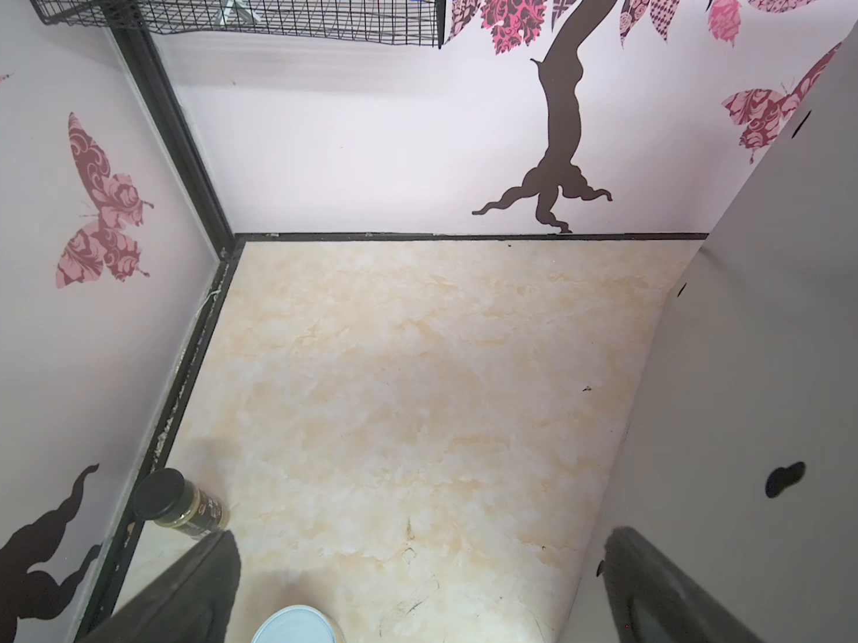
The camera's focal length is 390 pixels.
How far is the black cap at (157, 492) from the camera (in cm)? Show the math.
Actual size ≈ 3.7 cm
Opposite edges: (149, 474), (167, 512)
Size in pixels = √((167 − 149)² + (512 − 474)²) = 42 px
Distance = focal length × actual size / size in pixels = 390 × 3.7 / 42 = 34.4 cm
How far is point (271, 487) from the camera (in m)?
0.45
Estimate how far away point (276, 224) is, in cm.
71.6
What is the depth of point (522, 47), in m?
0.54
